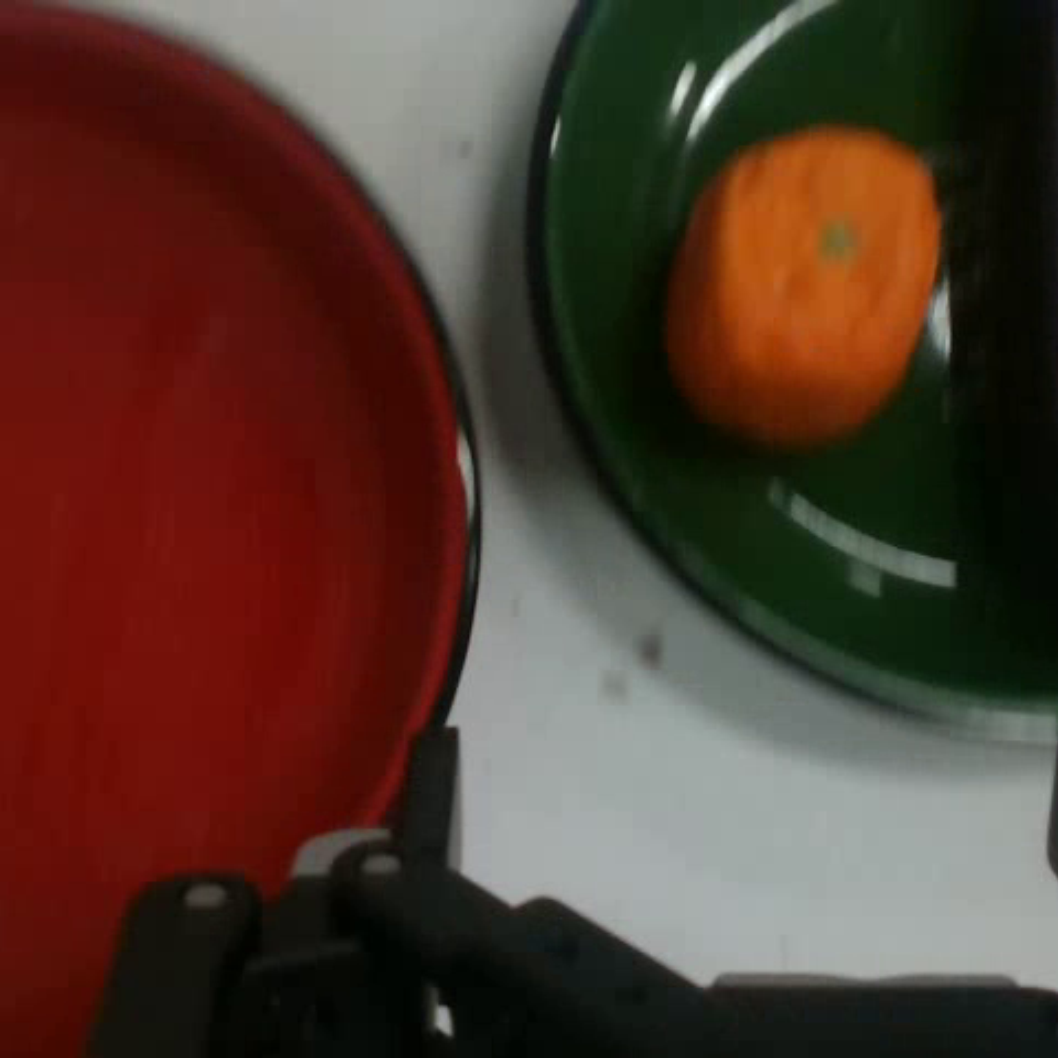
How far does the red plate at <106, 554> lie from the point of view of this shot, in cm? 31.6
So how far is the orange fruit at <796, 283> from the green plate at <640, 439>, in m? 0.052
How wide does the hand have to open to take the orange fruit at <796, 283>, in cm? 5.4
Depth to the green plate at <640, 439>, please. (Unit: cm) 30.6
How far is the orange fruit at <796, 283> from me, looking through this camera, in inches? 10.8
